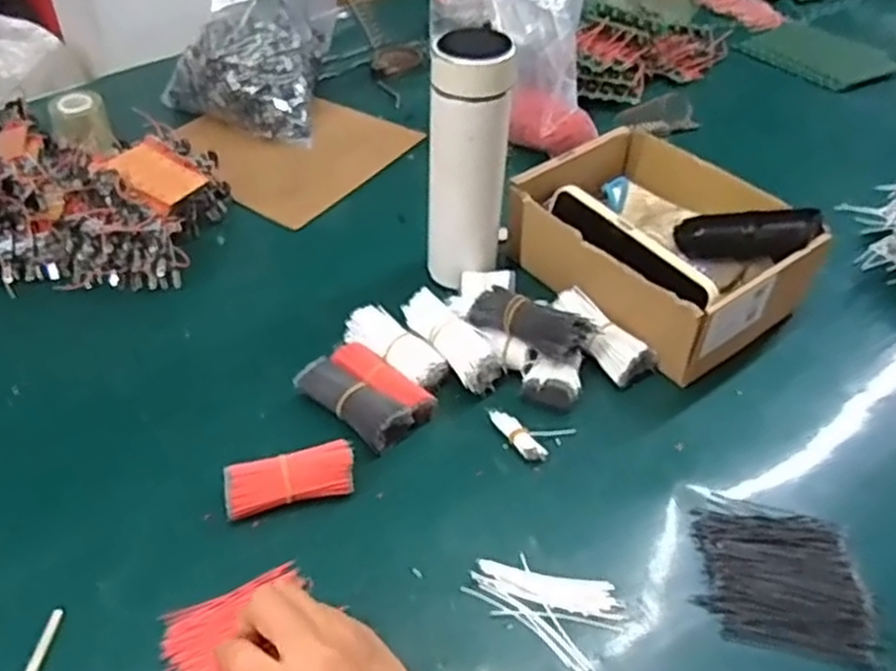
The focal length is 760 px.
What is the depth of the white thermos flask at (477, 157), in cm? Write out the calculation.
Opposite edges: (461, 28), (457, 289)
Actual size ≈ 22.2 cm
Apparent size = √((461 − 457)² + (289 − 28)²) = 261 px
Distance = focal length × actual size ÷ apparent size = 760 × 22.2 ÷ 261 = 64.6 cm
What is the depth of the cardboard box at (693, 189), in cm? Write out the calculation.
Opposite edges: (546, 161), (772, 329)
Actual size ≈ 25.2 cm
Apparent size = √((772 − 546)² + (329 − 161)²) = 282 px
Distance = focal length × actual size ÷ apparent size = 760 × 25.2 ÷ 282 = 67.9 cm
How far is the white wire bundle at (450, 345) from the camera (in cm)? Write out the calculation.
Opposite edges: (412, 296), (494, 384)
Actual size ≈ 10.0 cm
Apparent size = √((494 − 412)² + (384 − 296)²) = 120 px
Distance = focal length × actual size ÷ apparent size = 760 × 10.0 ÷ 120 = 63.3 cm
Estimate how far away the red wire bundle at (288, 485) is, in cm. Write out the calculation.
Opposite edges: (224, 495), (353, 465)
Actual size ≈ 9.5 cm
Apparent size = √((353 − 224)² + (495 − 465)²) = 132 px
Distance = focal length × actual size ÷ apparent size = 760 × 9.5 ÷ 132 = 54.7 cm
